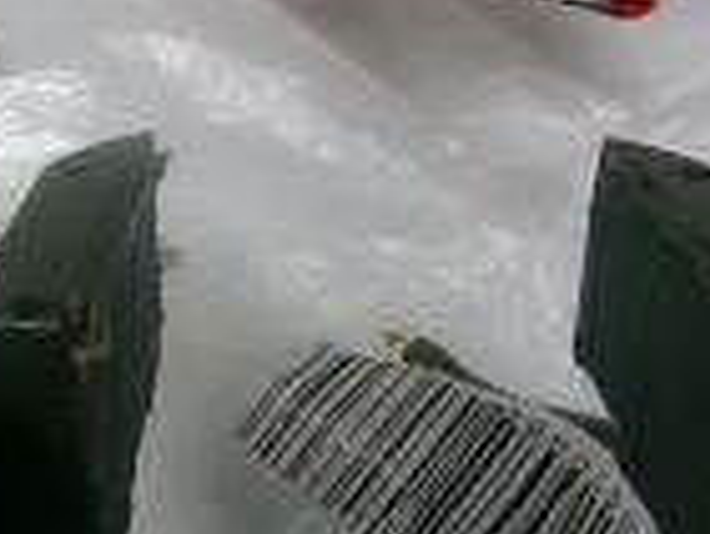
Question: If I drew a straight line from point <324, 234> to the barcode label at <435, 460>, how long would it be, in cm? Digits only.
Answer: 3.3

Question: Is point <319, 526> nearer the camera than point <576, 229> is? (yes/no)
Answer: yes

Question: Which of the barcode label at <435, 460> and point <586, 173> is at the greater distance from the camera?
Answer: point <586, 173>

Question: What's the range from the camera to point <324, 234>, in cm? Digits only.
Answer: 13.3

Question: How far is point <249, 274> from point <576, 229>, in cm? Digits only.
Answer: 4.0

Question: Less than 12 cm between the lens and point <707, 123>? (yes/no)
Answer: no

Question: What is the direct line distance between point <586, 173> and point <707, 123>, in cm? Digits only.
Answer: 2.0

